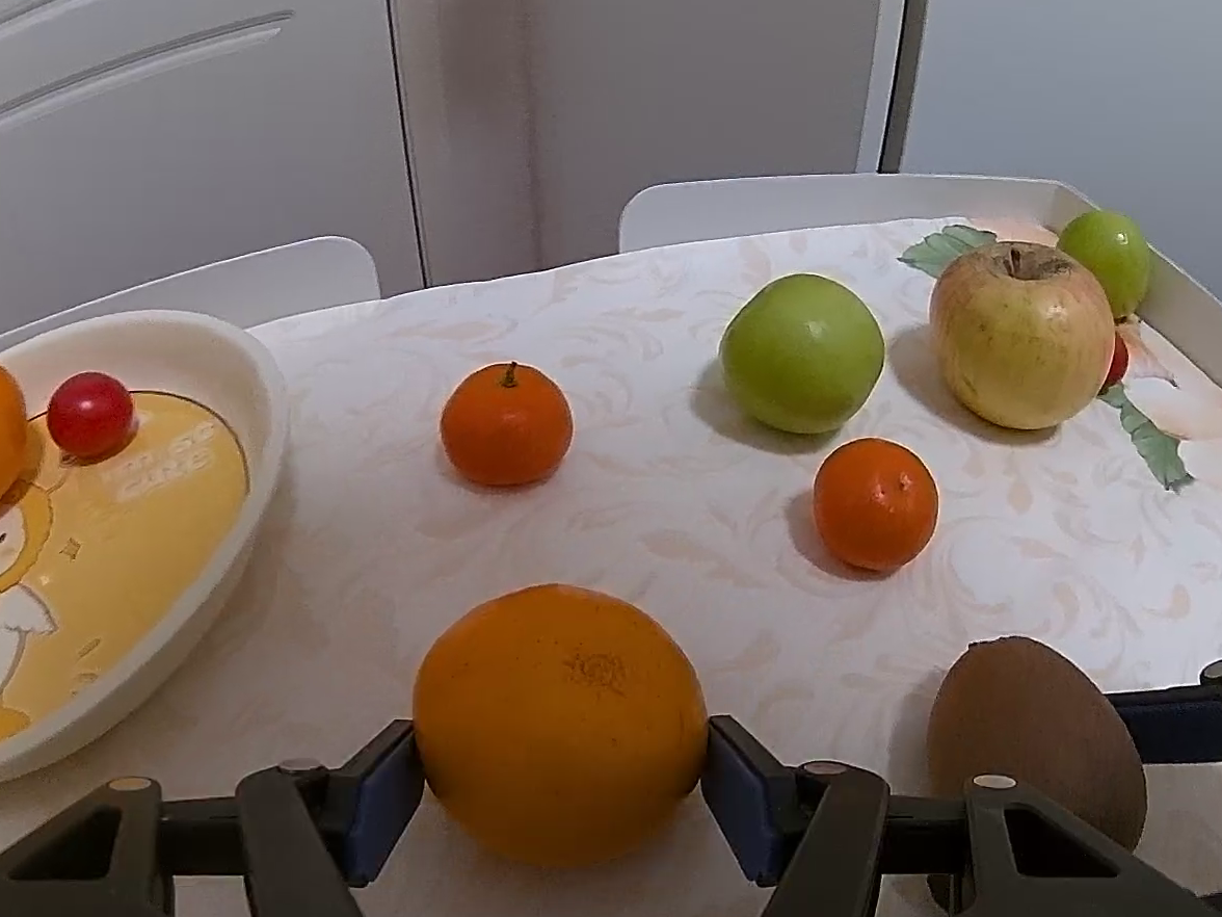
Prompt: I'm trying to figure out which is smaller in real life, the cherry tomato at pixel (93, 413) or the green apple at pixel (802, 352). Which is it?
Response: The cherry tomato

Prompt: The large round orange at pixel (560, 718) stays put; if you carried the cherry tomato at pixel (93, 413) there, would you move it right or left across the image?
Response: Right

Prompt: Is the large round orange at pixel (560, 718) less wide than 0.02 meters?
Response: No

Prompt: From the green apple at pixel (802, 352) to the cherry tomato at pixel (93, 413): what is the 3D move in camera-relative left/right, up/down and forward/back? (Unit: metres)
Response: Left by 0.235 meters, then down by 0.011 meters, then forward by 0.012 meters

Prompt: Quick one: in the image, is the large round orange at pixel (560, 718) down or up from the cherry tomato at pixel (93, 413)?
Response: Down

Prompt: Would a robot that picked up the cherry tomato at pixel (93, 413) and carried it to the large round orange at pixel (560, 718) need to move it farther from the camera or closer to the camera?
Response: Closer

